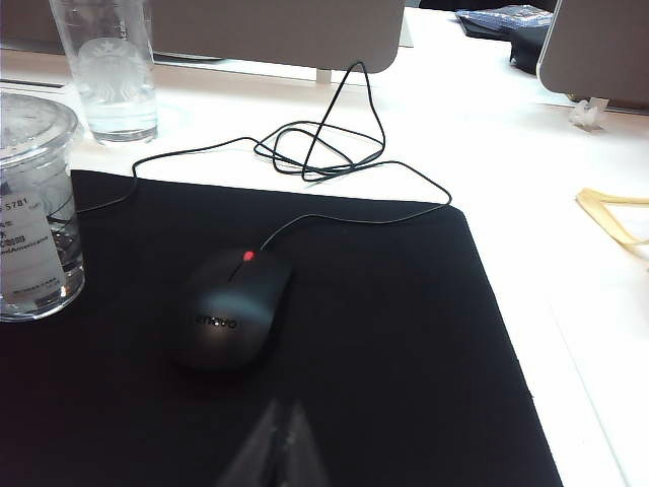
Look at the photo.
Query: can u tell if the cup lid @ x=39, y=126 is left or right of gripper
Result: That's left.
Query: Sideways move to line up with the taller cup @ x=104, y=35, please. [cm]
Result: Roughly 19.1 centimetres to the left for the taller cup @ x=104, y=35.
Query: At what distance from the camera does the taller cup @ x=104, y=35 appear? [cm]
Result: The depth is 39.6 centimetres.
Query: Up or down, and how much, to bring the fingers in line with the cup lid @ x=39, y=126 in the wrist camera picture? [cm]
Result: Jog 1.0 centimetres up.
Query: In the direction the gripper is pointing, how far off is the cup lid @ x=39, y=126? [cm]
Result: 16.1 centimetres from the fingertips.
